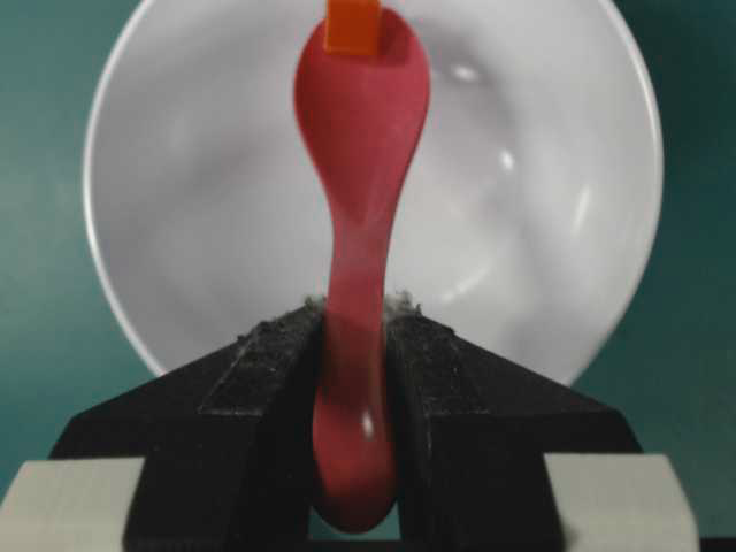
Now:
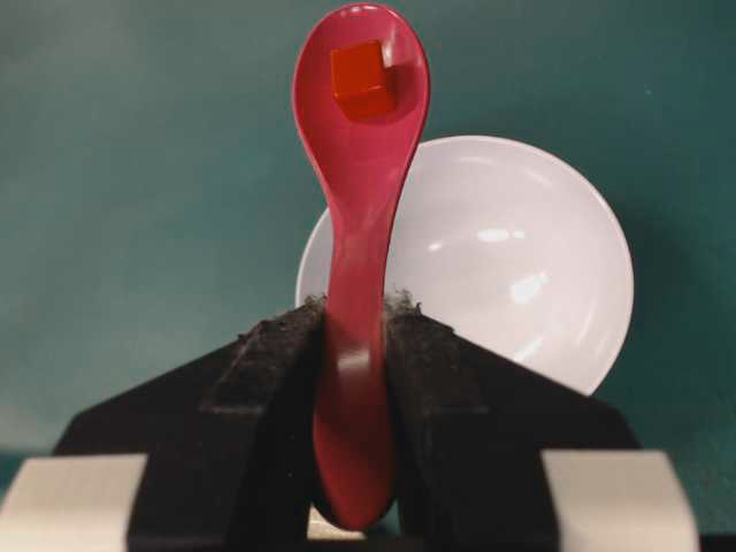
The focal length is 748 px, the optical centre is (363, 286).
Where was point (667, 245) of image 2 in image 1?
[689, 38]
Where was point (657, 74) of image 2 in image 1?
out of view
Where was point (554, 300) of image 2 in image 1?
[511, 149]
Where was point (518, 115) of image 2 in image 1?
out of view
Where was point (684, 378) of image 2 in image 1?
[708, 259]
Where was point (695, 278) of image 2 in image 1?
[732, 94]
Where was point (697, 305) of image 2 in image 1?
[733, 139]
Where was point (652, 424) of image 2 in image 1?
[657, 331]
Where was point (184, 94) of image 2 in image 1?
out of view
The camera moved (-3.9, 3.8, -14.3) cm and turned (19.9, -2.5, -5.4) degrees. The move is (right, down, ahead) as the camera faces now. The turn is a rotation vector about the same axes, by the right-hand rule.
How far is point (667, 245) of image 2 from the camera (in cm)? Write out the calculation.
Same point in image 1: (689, 38)
Lens distortion: small
Without the rotation = (689, 38) rotated by (-19.9, 2.5, 5.4) degrees = (723, 336)
Parallax in y = 336 − 245 = 91 px
Pixels from centre = 336 − 286 = 50 px
Depth = (focal length × move down − pixels from centre × move ahead) / parallax = (748 × 3.8 − 50 × (-14.3)) / 91 = (2842.4 − (-715)) / 91 = 3557.4 / 91 = 39.1 cm
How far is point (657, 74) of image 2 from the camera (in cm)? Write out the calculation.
Same point in image 1: out of view, so can't triangulate
Depth by eye ≈ 43.1 cm
